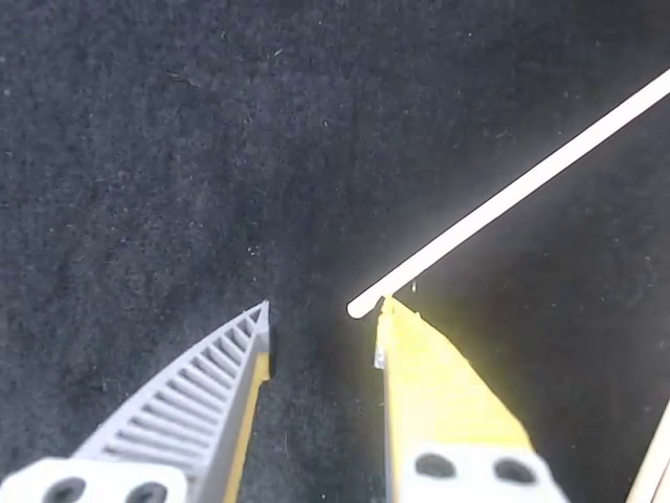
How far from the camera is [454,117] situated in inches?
5.87

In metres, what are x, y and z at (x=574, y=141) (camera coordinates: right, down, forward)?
(0.079, -0.032, 0.150)

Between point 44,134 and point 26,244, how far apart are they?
0.034m

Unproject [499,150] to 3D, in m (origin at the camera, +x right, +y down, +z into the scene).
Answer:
(0.055, -0.030, 0.150)

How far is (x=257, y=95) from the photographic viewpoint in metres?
0.147

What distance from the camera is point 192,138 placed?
5.76 inches

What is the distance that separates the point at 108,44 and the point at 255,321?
9.7 centimetres

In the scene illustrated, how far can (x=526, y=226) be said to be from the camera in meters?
0.150

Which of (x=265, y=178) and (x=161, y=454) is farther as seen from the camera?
(x=265, y=178)

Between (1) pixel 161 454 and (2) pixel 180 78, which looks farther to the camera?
(2) pixel 180 78

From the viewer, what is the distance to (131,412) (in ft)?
0.294

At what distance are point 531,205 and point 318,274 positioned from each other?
0.230 feet

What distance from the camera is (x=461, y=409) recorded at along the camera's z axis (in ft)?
0.301

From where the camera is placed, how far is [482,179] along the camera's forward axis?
0.149 m

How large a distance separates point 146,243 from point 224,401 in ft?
0.228

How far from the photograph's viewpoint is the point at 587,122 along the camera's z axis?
0.492 feet

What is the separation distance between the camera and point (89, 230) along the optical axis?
14.6 cm

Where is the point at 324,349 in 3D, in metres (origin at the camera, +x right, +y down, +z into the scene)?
(0.000, 0.032, 0.149)

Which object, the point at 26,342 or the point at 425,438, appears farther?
the point at 26,342

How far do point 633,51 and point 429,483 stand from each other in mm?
148

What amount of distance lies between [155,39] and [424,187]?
0.309 feet
